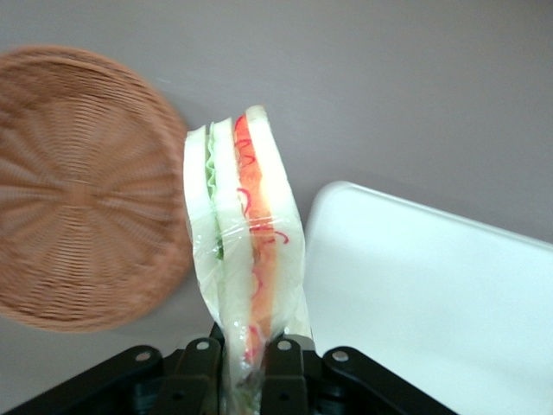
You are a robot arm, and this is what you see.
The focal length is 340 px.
Find the depth of the spot at pixel [448, 118]. Answer in centimeters.
About 38.7 cm
what is distance of the spot at pixel [342, 86] to the camera
Answer in centimeters.
About 38.1 cm
What depth would a depth sensor at the camera report for the spot at pixel [248, 281]? Answer in centimeters.
About 13.4 cm
